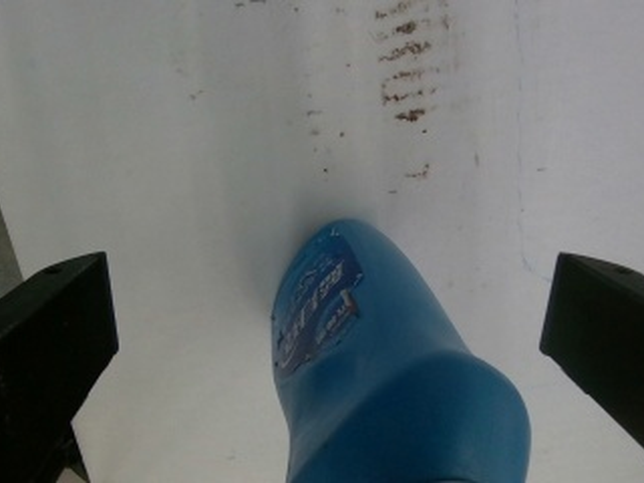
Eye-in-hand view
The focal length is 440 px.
1. camera to the point at column 455, row 202 distance pls
The camera is 10.6 inches from the point at column 455, row 202.
2. whether the point at column 310, row 39 is farther from the viewer than the point at column 103, row 409
Answer yes or no.
No.
3. Depth to the point at column 562, row 87, please.
Approximately 10.2 inches.
4. Give me the depth of the point at column 250, row 51.
It's 9.2 inches away.
5. Tell me the distance from the camera to the point at column 411, row 91.
I'd estimate 9.8 inches.
6. I need to know: is the point at column 439, row 33 over 20 inches from the camera? Answer yes or no.
No.
